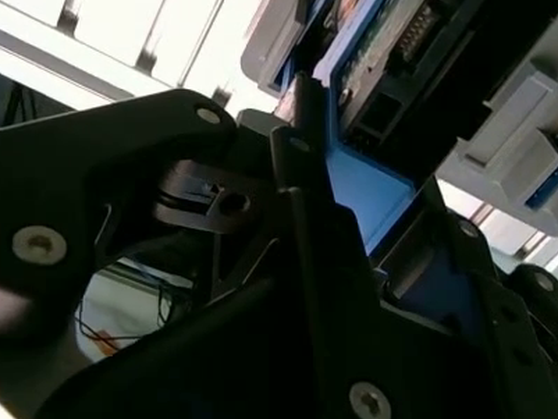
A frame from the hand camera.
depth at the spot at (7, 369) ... 6.6 centimeters
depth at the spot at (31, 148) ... 8.5 centimeters
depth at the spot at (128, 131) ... 9.6 centimeters
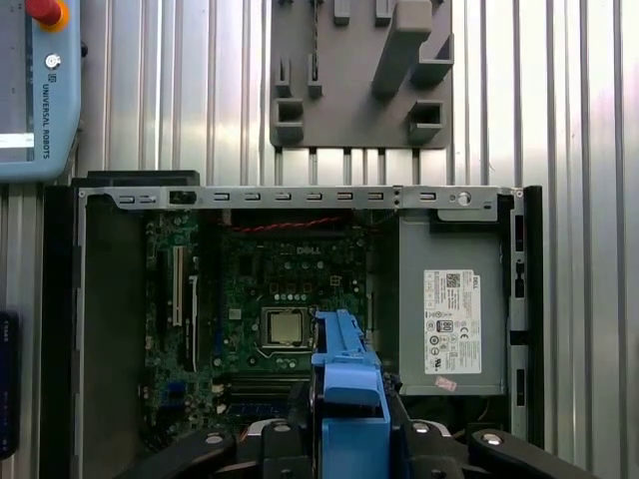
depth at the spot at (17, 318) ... 44.8 centimeters
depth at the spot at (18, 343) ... 44.9 centimeters
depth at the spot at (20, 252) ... 45.3 centimeters
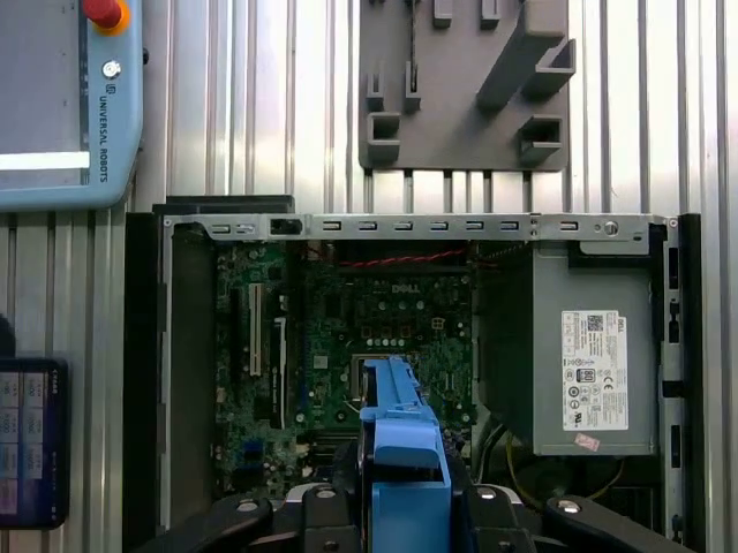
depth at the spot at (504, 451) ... 43.8 centimeters
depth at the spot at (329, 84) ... 45.5 centimeters
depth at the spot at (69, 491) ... 44.9 centimeters
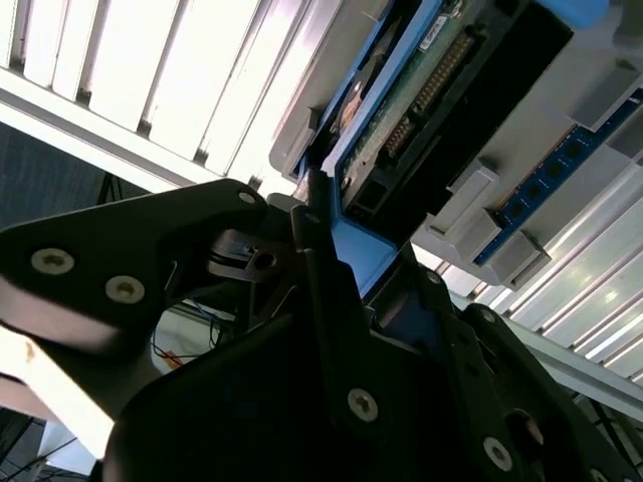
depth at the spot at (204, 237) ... 9.6 centimeters
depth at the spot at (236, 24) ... 22.2 centimeters
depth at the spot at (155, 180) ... 27.1 centimeters
